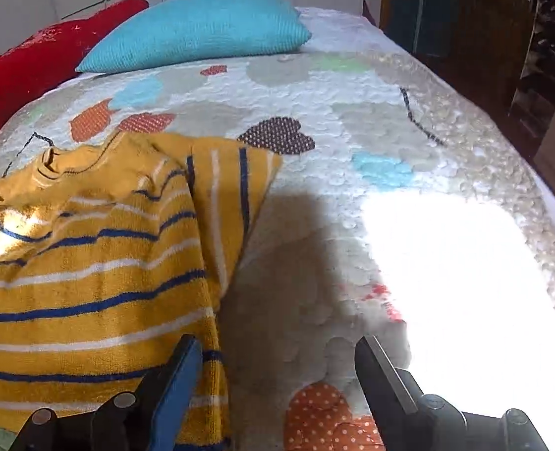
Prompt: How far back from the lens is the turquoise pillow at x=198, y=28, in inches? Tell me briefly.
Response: Relative to the camera, the turquoise pillow at x=198, y=28 sits at a depth of 17.1 inches.

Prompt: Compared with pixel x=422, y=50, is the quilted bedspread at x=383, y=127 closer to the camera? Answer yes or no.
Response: yes

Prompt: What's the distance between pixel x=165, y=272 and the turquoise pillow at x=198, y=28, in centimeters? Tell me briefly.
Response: The vector from pixel x=165, y=272 to the turquoise pillow at x=198, y=28 has a length of 46.7 centimeters.

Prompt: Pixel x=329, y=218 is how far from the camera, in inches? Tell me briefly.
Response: Pixel x=329, y=218 is at a depth of 8.4 inches.

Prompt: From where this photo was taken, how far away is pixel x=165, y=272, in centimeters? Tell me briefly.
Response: Pixel x=165, y=272 lies at roughly 15.6 centimeters from the camera.

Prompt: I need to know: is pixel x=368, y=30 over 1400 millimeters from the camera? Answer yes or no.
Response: no

